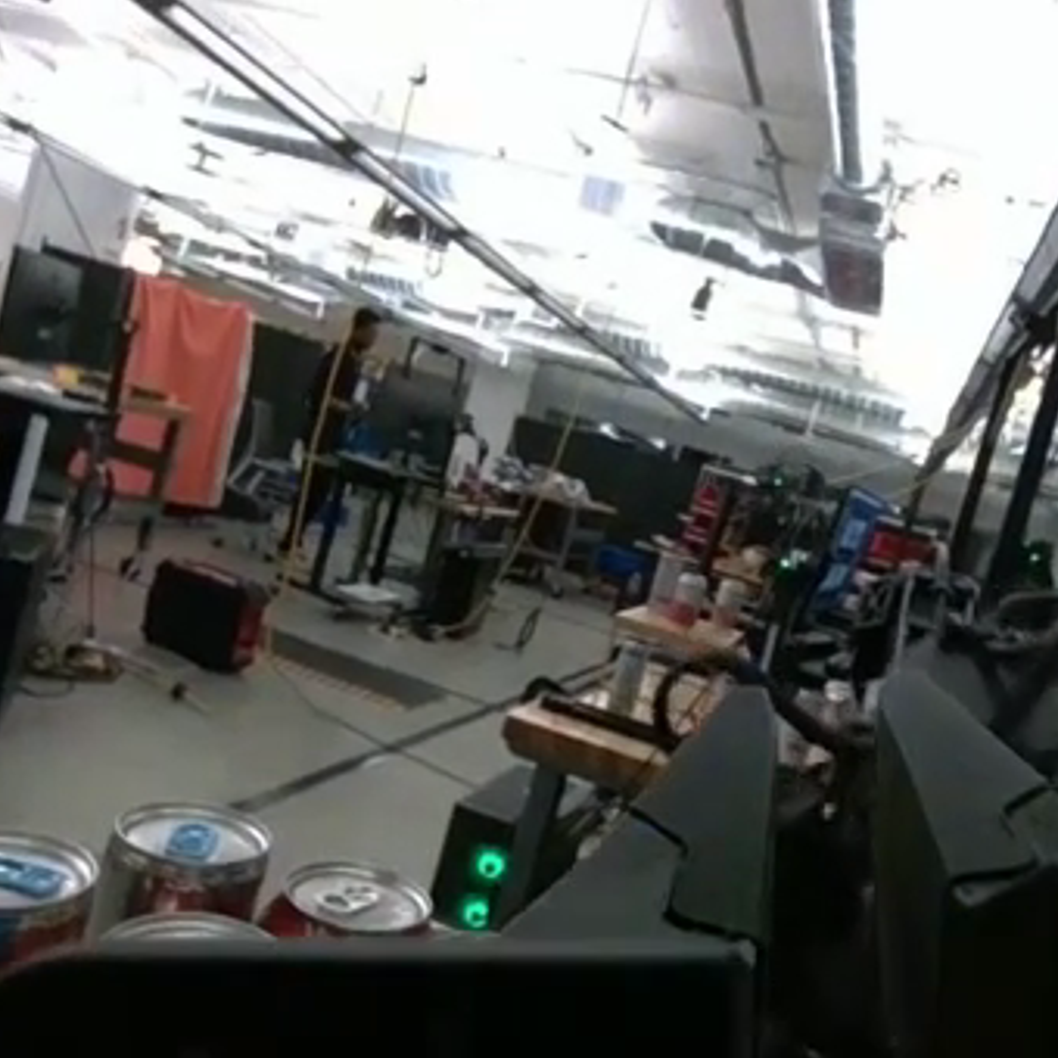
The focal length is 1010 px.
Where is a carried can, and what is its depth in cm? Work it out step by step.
Location: (346, 897)
Endpoints: (275, 900), (430, 900)
Size in the image = 430 - 275 = 155 px
Actual size ≈ 5.6 cm
Distance from the camera = focal length · actual size / size in the image = 1010 · 5.6 / 155 = 36.5 cm
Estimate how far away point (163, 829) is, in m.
0.350
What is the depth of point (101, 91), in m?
5.110
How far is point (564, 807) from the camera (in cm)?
206.4
